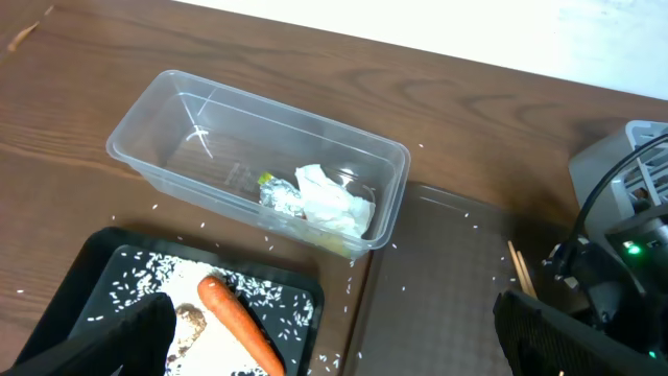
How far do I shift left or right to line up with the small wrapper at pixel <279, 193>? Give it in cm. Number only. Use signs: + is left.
7.3
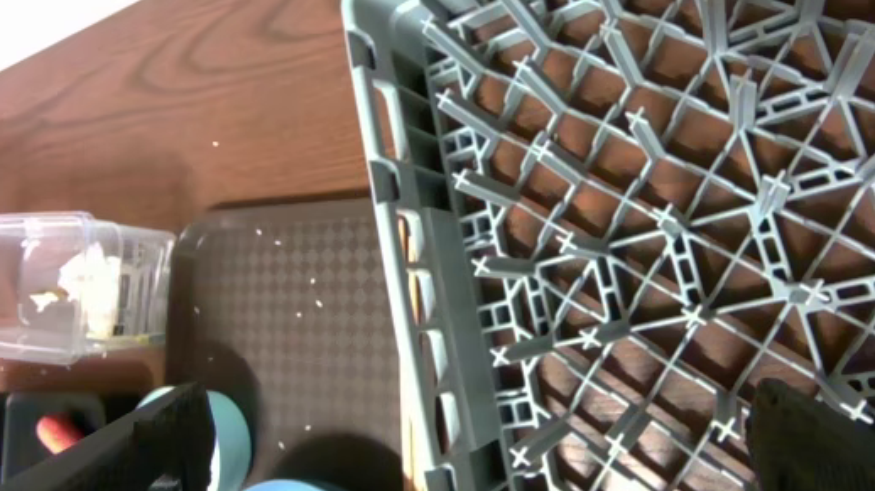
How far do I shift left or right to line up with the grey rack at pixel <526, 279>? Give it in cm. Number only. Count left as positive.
-2.7
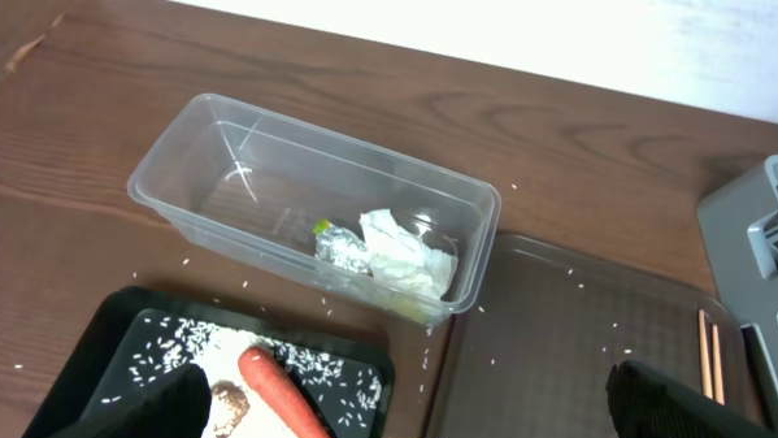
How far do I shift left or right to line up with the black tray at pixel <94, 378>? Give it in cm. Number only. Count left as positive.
28.3
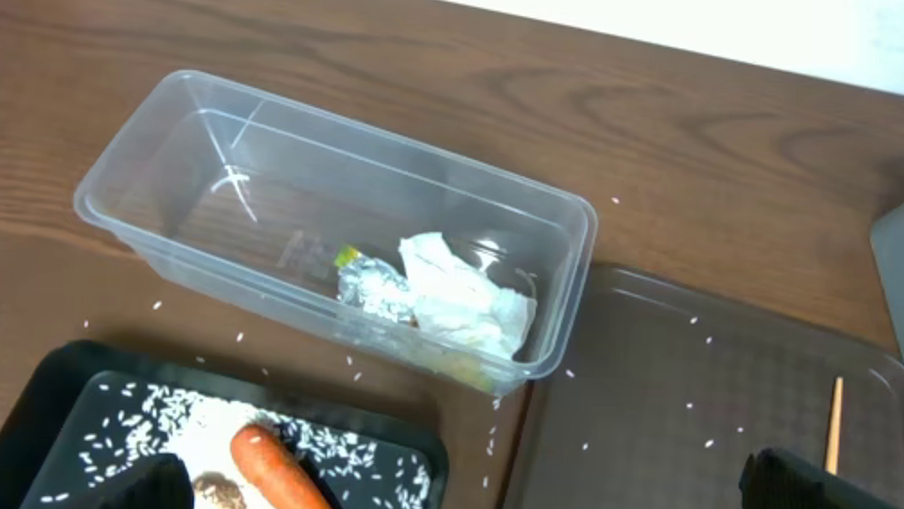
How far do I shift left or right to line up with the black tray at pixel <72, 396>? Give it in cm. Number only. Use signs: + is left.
27.0
